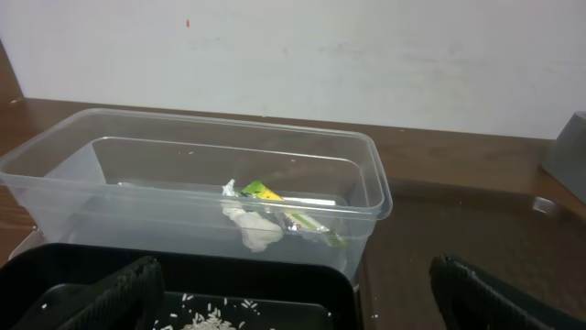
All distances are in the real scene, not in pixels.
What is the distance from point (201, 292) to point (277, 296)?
2.66 inches

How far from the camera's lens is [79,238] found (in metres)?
0.265

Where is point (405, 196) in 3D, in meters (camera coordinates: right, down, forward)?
(0.151, 0.043, 0.409)

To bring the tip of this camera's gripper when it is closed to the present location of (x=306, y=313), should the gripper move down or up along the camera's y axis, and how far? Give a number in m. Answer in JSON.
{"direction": "down", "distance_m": 0.094}

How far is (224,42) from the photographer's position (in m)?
0.533

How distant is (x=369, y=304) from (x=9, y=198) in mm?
424

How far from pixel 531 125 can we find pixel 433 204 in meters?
0.376

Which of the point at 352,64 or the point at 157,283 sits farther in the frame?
the point at 352,64

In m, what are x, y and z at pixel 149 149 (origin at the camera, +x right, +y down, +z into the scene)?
(-0.173, -0.019, 0.352)

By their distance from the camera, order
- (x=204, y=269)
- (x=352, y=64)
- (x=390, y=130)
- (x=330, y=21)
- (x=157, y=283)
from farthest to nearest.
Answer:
(x=390, y=130)
(x=352, y=64)
(x=330, y=21)
(x=204, y=269)
(x=157, y=283)

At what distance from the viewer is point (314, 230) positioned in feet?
0.781

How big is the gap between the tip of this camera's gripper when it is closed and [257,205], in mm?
130

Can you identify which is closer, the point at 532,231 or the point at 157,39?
the point at 532,231

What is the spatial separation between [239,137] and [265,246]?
136mm

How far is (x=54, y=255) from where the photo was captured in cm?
24.8

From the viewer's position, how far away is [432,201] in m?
0.406

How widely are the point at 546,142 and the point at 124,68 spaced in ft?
2.780

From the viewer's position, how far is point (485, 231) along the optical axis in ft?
1.188

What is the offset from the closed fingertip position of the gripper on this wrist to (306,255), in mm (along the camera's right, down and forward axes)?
(11, 45, 165)

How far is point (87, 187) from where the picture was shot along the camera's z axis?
22.5cm

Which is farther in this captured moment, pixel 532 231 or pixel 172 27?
pixel 172 27

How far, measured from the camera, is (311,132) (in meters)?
0.322

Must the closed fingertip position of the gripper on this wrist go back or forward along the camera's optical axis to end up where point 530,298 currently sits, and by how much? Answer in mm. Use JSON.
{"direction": "back", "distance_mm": 31}

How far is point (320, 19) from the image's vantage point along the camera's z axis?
0.509 metres

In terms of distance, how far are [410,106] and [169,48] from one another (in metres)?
0.469

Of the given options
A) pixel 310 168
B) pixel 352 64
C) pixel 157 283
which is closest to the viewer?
pixel 157 283

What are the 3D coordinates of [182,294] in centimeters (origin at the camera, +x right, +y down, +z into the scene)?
(-9.9, 11.3, 26.0)
